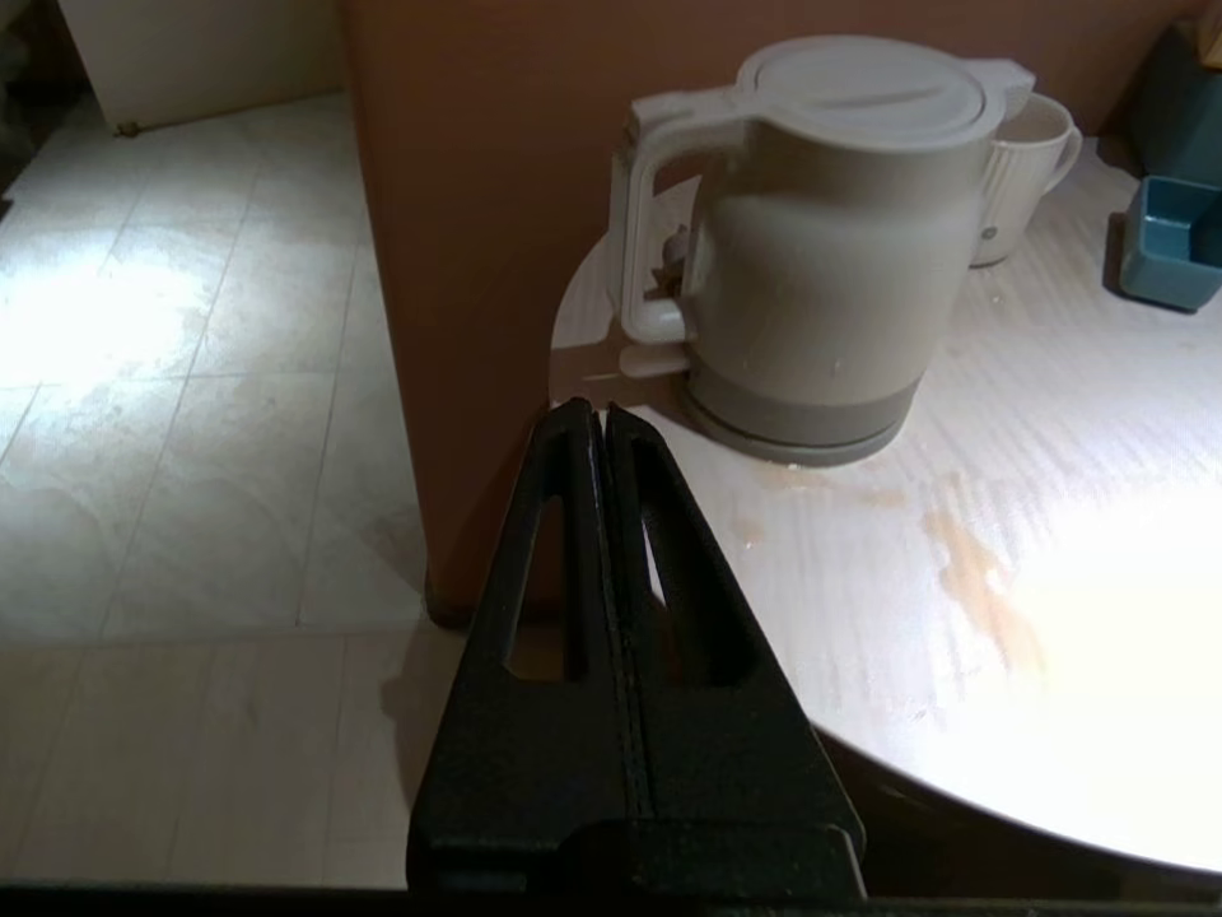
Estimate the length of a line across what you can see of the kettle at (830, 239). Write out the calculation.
True size ≈ 18.5 cm
Edges: (614, 164), (960, 285)
Apparent size = √((960 - 614)² + (285 - 164)²) = 367 px
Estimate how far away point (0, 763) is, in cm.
119.4
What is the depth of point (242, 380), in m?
1.746
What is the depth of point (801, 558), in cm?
43.3
